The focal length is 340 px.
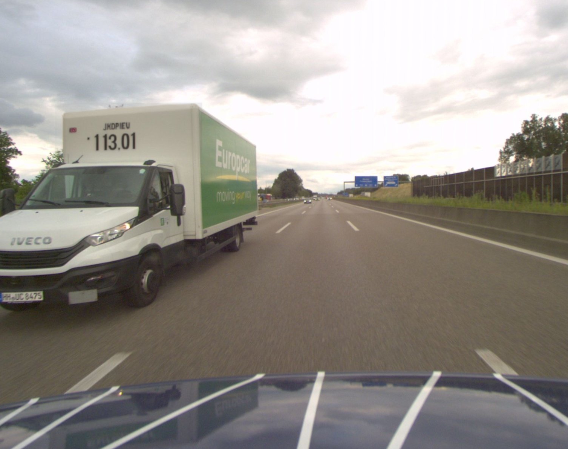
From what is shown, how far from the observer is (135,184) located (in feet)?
22.2

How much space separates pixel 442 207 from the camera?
17.0m

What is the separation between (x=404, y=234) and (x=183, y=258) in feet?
31.6

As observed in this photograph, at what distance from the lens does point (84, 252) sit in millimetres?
4705

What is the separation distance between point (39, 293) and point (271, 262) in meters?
5.10

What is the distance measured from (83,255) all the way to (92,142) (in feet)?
10.4

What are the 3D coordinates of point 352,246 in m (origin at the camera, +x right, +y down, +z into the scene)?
(2.28, 0.71, 11.24)

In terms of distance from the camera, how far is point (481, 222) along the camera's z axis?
1191cm

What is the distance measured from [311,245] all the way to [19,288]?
26.7 feet

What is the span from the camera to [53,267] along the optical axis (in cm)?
468

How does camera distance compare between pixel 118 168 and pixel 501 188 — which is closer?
pixel 118 168

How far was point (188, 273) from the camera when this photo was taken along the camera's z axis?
23.1 ft

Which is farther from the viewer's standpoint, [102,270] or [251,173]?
[251,173]

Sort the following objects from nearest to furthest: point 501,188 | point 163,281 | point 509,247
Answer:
point 163,281, point 509,247, point 501,188

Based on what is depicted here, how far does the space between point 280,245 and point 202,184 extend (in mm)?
5706

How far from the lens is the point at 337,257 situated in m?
9.22

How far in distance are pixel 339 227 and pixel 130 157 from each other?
40.2ft

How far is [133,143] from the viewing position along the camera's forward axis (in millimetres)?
6730

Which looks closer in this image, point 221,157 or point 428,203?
point 221,157

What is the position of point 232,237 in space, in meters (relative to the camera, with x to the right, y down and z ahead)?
(-1.38, 0.33, 9.71)

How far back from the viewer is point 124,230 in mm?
5012

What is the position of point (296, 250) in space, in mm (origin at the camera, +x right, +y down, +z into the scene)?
(401, 786, 10912)

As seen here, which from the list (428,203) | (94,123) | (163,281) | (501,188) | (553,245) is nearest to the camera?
(163,281)
